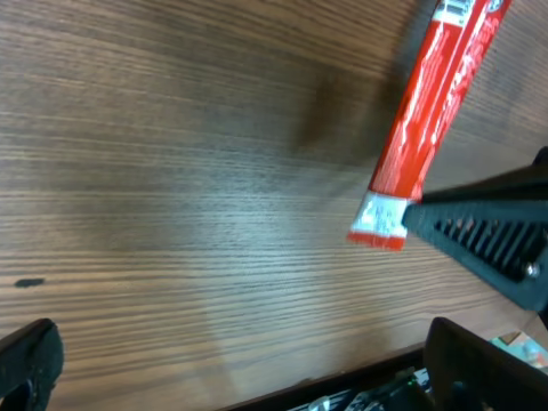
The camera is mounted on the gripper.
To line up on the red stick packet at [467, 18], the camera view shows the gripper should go up.
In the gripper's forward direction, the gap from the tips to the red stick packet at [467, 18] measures 0.104 meters.
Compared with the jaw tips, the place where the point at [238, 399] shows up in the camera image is lower.
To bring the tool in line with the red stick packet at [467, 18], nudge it right.
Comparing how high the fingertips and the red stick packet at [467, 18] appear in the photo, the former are lower.
